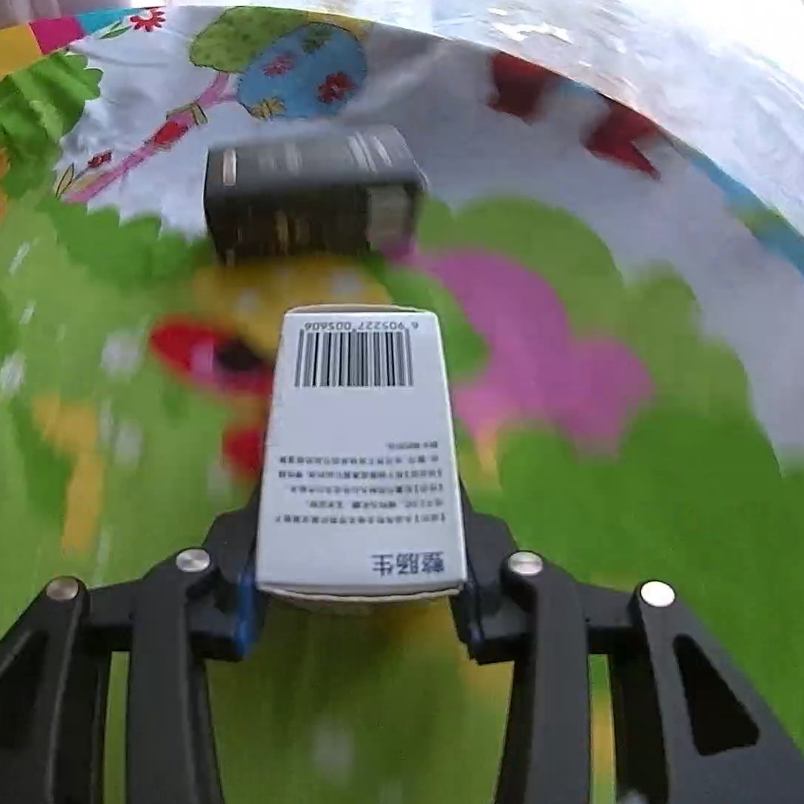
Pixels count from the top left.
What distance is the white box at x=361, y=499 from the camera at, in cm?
Approx. 8.4 centimetres.
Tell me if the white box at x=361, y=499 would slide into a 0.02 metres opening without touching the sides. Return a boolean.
False
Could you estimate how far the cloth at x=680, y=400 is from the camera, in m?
Approx. 0.132 metres.
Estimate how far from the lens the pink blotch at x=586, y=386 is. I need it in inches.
Approx. 5.6 inches.
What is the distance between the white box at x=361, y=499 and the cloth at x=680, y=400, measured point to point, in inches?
Approx. 4.9 inches.
